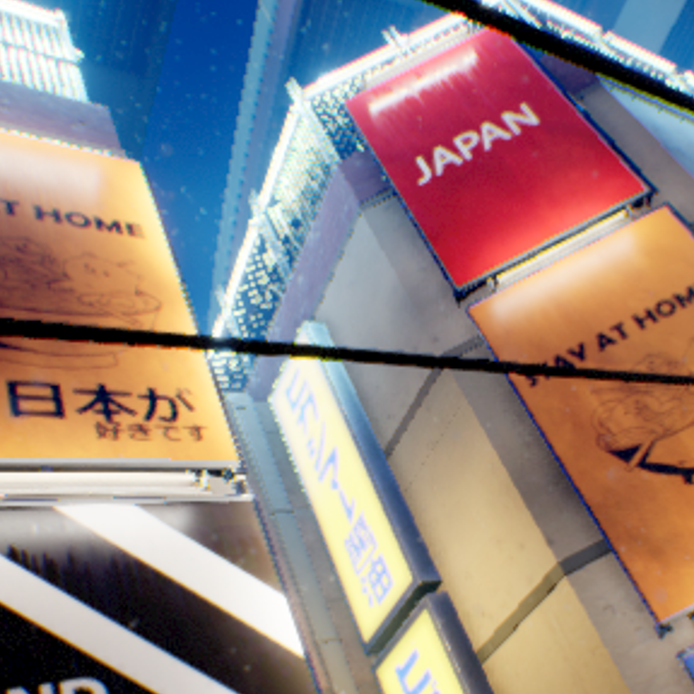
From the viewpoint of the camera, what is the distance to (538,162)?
399 inches

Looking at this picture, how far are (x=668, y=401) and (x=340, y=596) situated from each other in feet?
17.3

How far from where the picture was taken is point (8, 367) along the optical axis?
248 inches

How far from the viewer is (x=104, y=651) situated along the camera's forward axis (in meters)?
4.73

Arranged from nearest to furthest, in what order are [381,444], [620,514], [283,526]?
1. [620,514]
2. [381,444]
3. [283,526]

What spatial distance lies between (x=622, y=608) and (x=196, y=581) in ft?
12.6

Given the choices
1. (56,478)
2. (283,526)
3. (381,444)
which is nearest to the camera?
(56,478)

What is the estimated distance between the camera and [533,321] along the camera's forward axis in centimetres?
867

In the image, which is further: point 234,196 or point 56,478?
point 234,196

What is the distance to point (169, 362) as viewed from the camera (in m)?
6.99

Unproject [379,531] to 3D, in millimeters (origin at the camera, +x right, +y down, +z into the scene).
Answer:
(419, 2314, 9427)

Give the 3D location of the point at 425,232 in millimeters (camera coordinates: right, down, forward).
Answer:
(1053, -1388, 10118)

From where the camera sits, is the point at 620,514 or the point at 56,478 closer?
the point at 56,478

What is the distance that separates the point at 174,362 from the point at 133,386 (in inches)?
20.0

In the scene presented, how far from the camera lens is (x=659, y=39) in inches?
964

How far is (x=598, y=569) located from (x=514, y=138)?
607cm

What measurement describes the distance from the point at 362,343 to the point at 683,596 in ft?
18.8

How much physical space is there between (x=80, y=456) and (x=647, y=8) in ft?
77.0

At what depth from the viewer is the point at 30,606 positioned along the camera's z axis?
482 cm

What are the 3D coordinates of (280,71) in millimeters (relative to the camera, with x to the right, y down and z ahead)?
(-1584, -7412, 23634)

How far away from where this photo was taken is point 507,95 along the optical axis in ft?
36.5

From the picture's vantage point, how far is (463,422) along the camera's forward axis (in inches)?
340

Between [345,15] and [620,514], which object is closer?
[620,514]
